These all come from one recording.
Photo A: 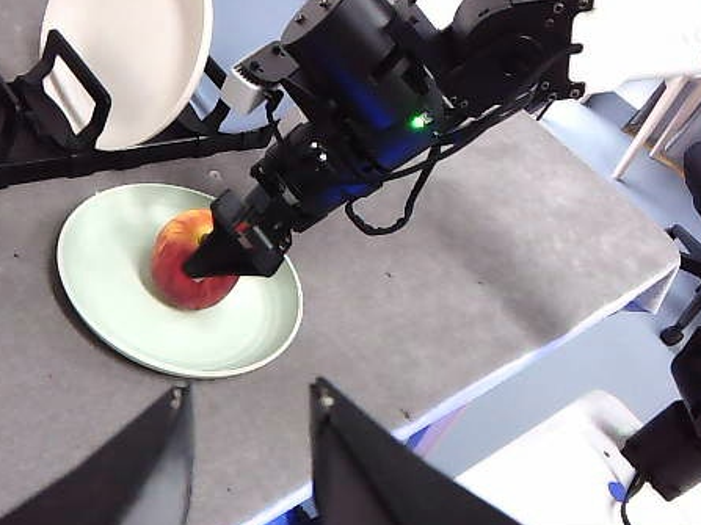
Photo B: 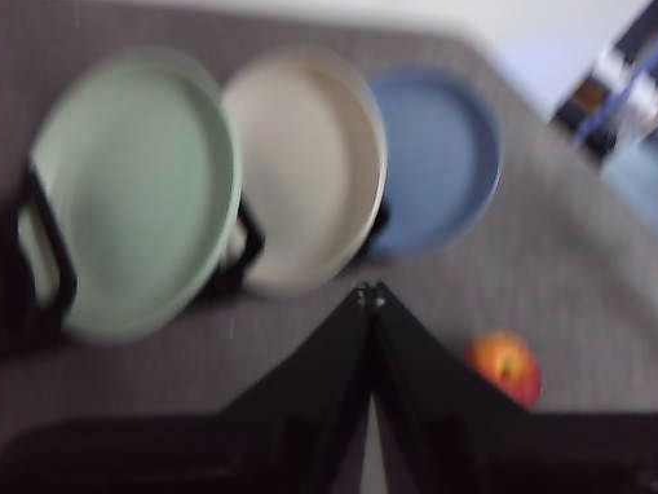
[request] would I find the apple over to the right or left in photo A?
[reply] Left
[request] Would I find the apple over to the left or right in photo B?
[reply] Right
